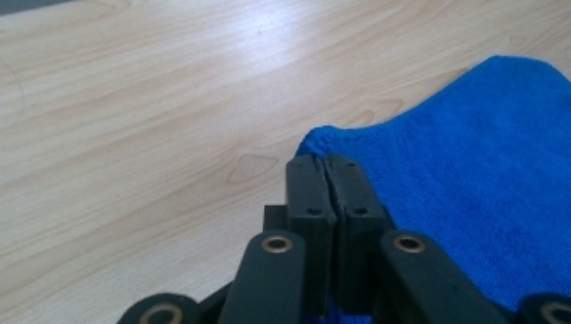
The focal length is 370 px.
Query: Distance to the spot at [527, 209] exceeds distance to the spot at [344, 265] by how much (inches)?
Result: 5
Query: Find the depth of the spot at [314, 68]. Use inches.
Result: 10
Query: how much deeper in the frame is the spot at [480, 58] than the spot at [171, 238]
Use inches.
Result: 5
Query: Depth to the spot at [371, 217], please. Use inches.
Result: 3
